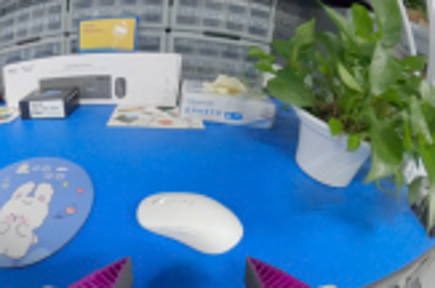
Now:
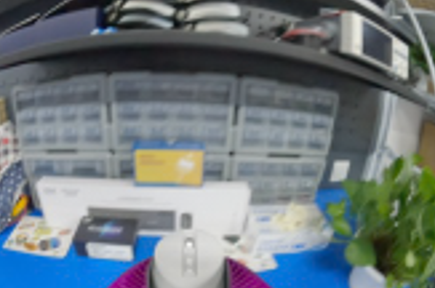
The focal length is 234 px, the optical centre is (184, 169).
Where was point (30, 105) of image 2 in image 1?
[11, 10]
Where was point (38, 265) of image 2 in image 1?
out of view
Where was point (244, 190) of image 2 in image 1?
[175, 55]
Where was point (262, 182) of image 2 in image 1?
[201, 61]
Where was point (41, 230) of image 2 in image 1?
[0, 111]
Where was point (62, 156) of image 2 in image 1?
[29, 45]
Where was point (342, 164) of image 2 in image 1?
hidden
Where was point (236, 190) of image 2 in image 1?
[166, 55]
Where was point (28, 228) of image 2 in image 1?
out of view
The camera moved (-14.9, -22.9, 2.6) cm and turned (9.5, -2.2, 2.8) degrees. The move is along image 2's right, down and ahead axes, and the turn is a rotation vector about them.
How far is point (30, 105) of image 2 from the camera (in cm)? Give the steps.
Same point in image 1: (11, 10)
Lens distortion: too large to triangulate
Depth ~ 48.7 cm
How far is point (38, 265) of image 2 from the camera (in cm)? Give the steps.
Same point in image 1: out of view, so can't triangulate
Depth ~ 43.3 cm
